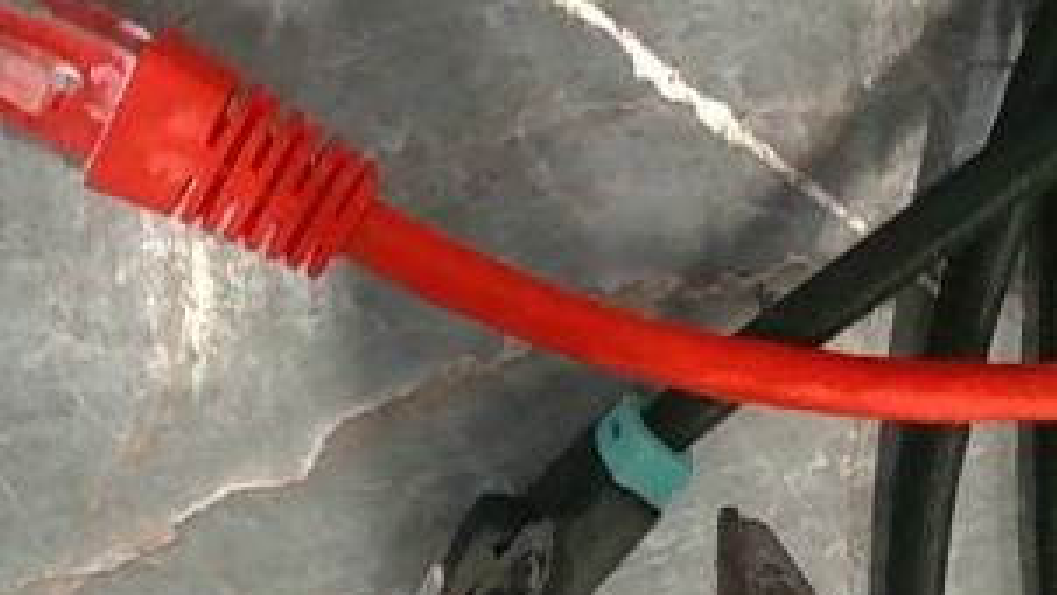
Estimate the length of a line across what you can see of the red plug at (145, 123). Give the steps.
Physical size ≈ 1.3 cm
Edge pixels: (118, 194), (179, 37)
Size in the image = √((179 − 118)² + (194 − 37)²) = 168 px
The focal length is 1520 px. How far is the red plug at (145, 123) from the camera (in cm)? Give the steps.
Distance from the camera = focal length × physical size / size in the image = 1520 × 1.3 / 168 = 11.8 cm
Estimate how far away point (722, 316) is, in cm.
15.7
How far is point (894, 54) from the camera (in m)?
0.147
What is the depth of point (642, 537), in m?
0.160
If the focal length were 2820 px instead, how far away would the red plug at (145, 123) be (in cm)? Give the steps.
Distance from the camera = focal length × physical size / size in the image = 2820 × 1.3 / 168 = 21.8 cm
